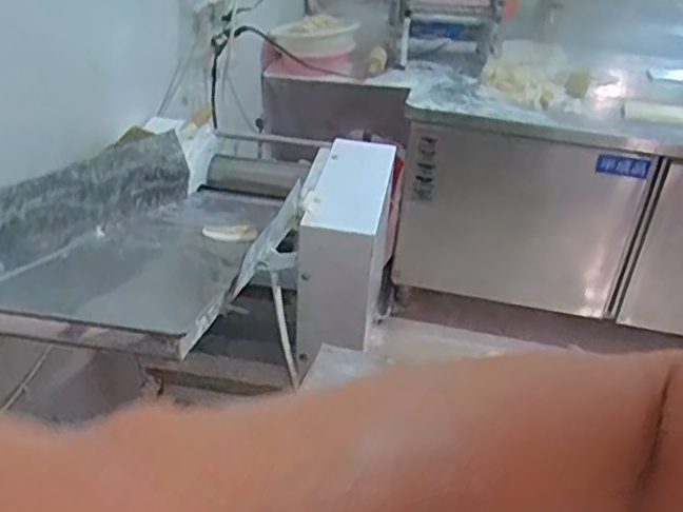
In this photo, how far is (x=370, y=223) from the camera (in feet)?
4.096

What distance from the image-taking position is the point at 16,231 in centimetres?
85.1

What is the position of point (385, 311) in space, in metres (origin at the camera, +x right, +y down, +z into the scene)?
(0.156, 0.198, 2.554)

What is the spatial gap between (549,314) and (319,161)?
154.3 cm

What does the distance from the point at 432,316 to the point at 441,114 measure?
0.799 m

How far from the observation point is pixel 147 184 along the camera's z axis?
1.199 metres

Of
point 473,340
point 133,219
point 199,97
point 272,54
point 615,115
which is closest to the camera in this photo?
point 133,219

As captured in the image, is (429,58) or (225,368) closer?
(225,368)

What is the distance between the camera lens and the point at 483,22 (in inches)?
94.41

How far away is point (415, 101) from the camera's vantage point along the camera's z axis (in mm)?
2155

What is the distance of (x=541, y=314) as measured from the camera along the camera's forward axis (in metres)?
2.709

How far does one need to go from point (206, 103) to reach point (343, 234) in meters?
0.714

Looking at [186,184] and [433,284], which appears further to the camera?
[433,284]

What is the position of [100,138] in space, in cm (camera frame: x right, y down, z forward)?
(-47.8, -23.3, 141.7)

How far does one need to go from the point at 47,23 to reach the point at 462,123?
49.88 inches

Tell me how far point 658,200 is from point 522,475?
2.297m

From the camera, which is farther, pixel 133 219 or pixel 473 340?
pixel 473 340

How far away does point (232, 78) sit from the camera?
1.954m

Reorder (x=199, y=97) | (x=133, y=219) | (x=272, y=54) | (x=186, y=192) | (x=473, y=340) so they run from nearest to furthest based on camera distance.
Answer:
(x=133, y=219), (x=186, y=192), (x=199, y=97), (x=272, y=54), (x=473, y=340)

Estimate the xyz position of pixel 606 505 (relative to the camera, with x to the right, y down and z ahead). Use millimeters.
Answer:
(117, 110, 316)

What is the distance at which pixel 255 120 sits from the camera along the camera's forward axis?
2.181m

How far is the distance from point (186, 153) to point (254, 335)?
0.474 metres

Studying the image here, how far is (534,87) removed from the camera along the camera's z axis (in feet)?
8.164
